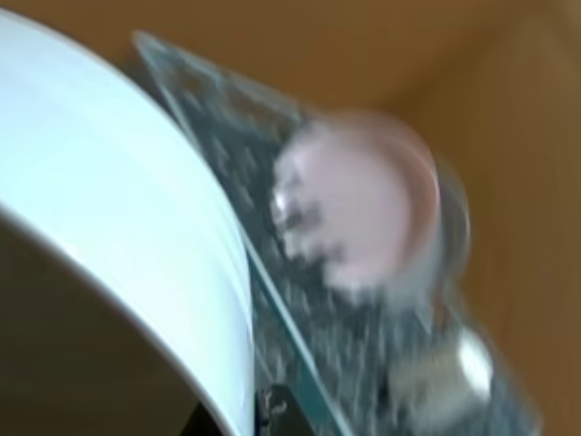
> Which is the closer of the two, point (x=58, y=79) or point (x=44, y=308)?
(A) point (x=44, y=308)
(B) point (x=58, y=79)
(B) point (x=58, y=79)
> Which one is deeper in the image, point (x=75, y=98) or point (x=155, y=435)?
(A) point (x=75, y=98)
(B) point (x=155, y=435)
(B) point (x=155, y=435)
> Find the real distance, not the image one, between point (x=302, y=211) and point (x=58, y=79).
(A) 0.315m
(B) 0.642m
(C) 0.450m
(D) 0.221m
(B) 0.642m
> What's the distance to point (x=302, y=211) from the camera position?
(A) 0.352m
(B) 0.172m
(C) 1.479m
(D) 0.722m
(D) 0.722m
